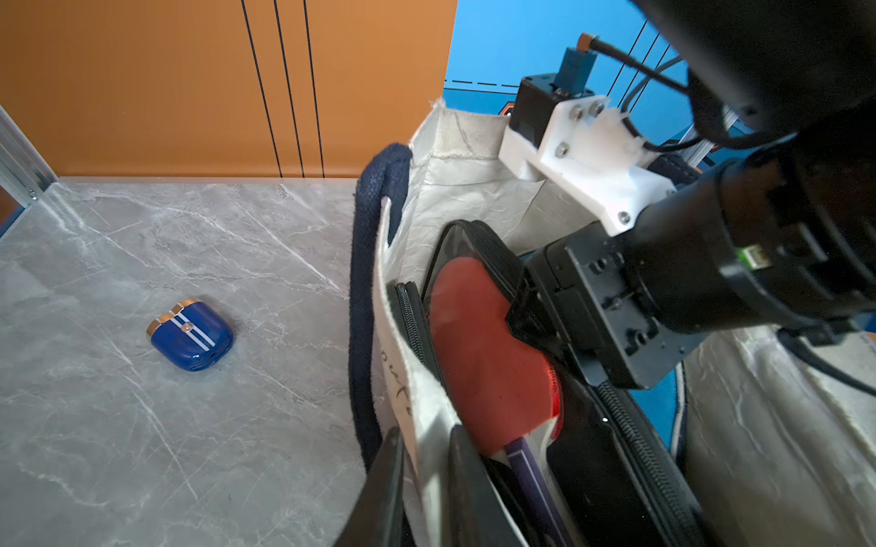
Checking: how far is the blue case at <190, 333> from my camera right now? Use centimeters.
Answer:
Depth: 30.3 cm.
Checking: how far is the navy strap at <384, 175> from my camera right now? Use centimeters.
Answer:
Depth: 14.3 cm.
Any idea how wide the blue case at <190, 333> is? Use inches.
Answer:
Somewhere near 2.7 in.
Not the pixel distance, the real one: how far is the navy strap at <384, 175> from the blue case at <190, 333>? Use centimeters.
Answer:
My estimate is 28.7 cm.
